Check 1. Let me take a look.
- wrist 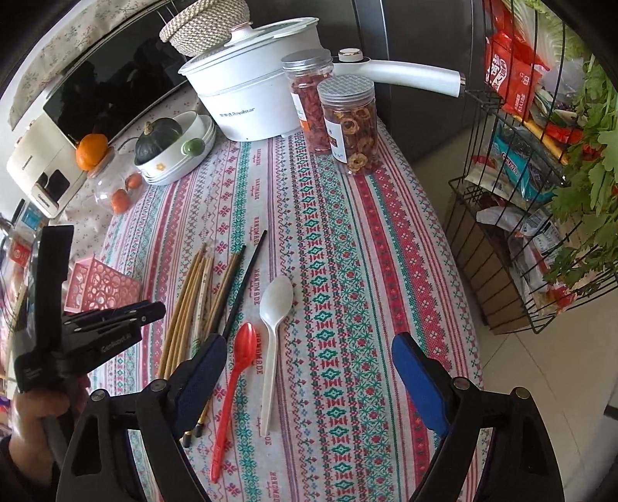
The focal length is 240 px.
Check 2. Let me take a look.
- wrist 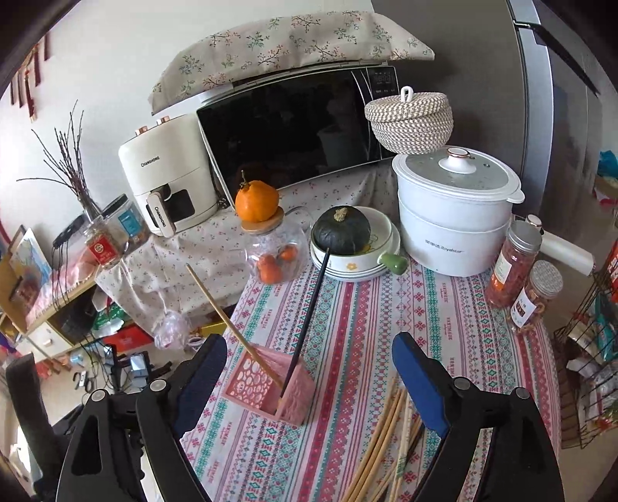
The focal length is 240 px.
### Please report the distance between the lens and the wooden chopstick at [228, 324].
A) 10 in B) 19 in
A)

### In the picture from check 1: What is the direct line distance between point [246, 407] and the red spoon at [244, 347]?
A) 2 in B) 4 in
A)

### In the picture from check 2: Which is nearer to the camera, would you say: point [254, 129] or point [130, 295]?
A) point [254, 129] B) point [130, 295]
A)

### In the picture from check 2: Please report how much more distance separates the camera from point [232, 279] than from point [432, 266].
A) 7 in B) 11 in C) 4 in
B)

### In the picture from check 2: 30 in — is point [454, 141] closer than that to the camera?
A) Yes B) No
A)

